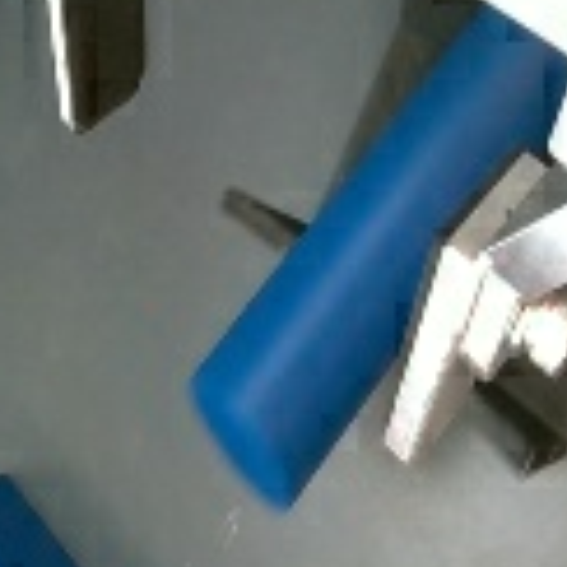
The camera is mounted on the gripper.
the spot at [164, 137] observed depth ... 365mm
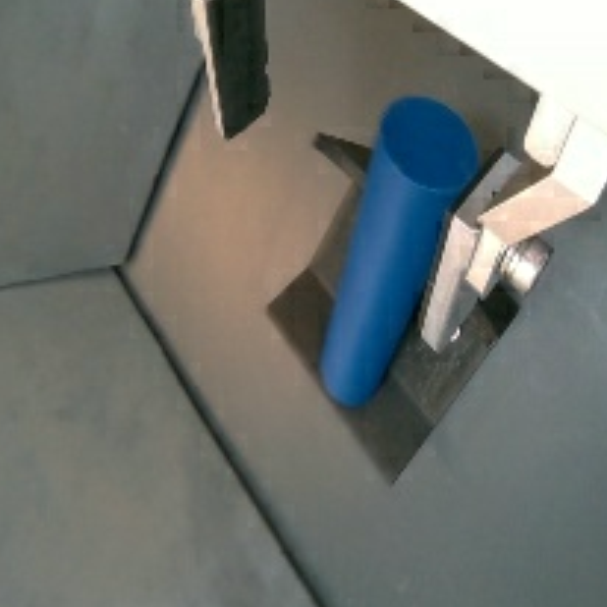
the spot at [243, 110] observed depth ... 162mm
